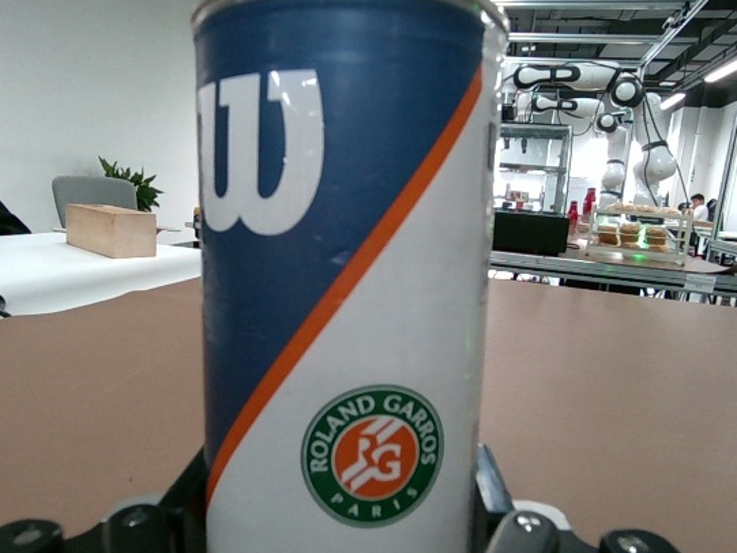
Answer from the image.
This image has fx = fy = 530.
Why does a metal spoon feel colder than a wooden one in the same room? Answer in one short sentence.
Metal conducts heat away from your hand faster than wood does.
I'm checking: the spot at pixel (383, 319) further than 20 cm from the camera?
No
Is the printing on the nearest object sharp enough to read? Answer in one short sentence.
Yes, the lettering on the nearest object is clear enough to read.
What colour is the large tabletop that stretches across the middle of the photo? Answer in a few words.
Brown
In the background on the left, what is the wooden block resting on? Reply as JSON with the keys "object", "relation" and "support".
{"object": "wooden block", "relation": "on", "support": "white table"}
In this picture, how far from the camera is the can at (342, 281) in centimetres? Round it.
I'd estimate 10 cm.
